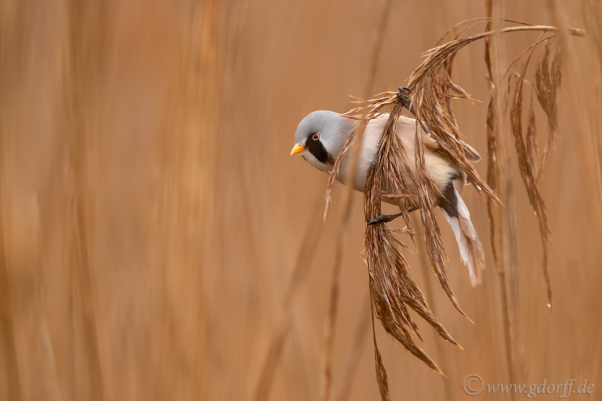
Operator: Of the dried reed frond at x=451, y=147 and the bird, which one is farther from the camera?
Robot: Depth comparison of the bird and the dried reed frond at x=451, y=147: the farther is the bird.
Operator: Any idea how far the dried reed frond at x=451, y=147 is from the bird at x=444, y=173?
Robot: Measured point to point, the dried reed frond at x=451, y=147 and the bird at x=444, y=173 are 5.4 cm apart.
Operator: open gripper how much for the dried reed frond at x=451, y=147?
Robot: The real-world width of the dried reed frond at x=451, y=147 is close to 11.0 cm.
